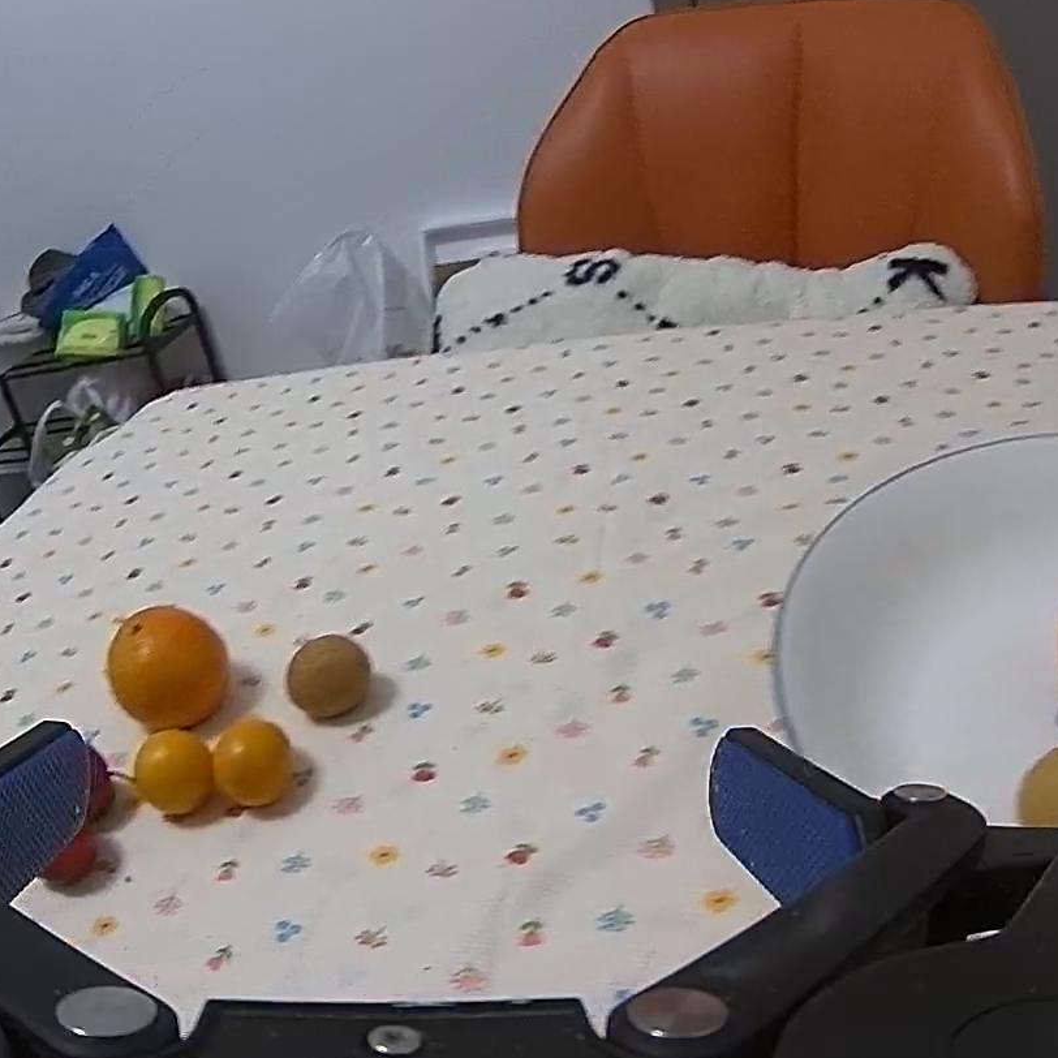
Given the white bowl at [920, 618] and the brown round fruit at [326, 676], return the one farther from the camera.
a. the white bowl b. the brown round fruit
b
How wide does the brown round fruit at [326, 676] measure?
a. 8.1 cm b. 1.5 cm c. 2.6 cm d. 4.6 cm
c
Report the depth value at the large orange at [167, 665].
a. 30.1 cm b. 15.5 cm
a
